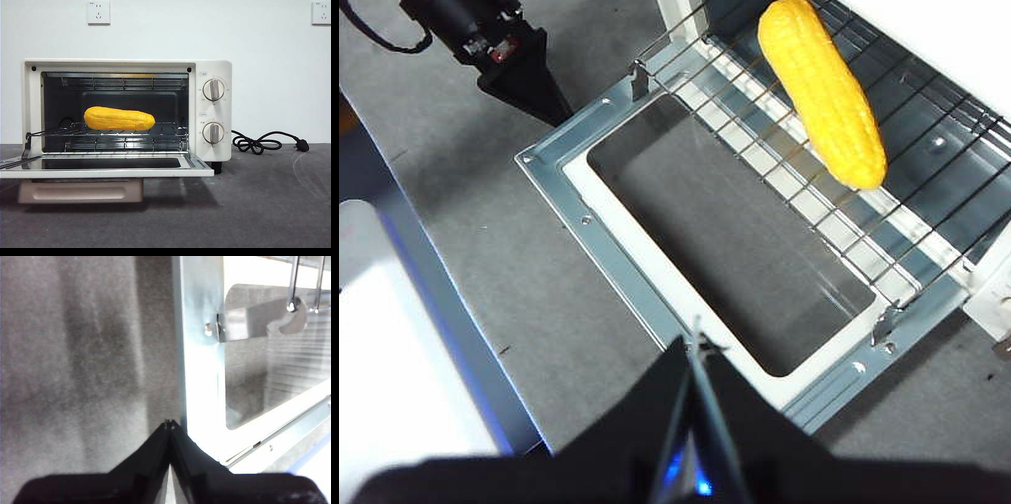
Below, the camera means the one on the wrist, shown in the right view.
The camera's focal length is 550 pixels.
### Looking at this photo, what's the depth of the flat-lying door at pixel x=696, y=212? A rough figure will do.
Approx. 43cm

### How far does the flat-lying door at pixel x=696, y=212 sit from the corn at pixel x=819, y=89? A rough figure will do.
Approx. 14cm

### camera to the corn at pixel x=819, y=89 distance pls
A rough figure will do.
Approx. 34cm

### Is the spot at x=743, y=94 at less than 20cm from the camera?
No

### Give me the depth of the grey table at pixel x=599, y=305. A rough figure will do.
Approx. 42cm

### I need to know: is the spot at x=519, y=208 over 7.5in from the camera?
Yes

